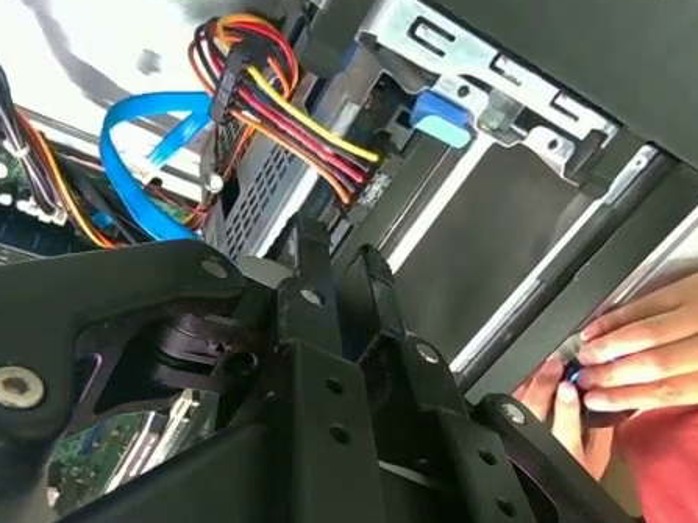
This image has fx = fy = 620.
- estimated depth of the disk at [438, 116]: 6.8 in
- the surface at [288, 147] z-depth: 7.0 in
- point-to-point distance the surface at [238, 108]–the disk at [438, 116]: 2.2 in
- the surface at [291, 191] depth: 7.8 in
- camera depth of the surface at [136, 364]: 4.4 in
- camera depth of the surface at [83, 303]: 3.5 in
